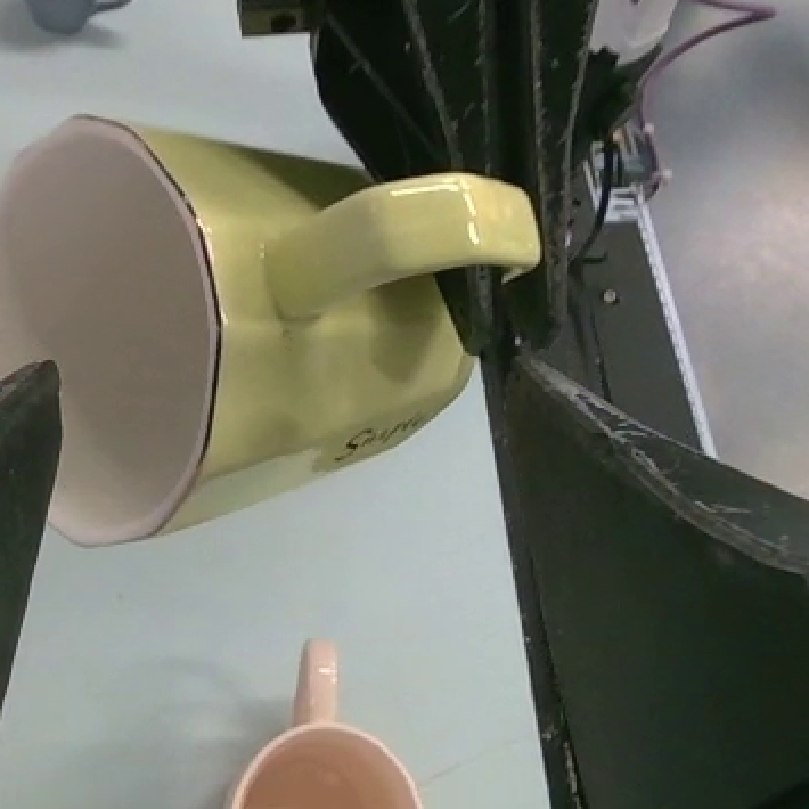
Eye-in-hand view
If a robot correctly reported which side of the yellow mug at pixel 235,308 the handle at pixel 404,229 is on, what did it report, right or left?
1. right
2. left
1

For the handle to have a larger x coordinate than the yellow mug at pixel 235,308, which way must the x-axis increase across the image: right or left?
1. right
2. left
1

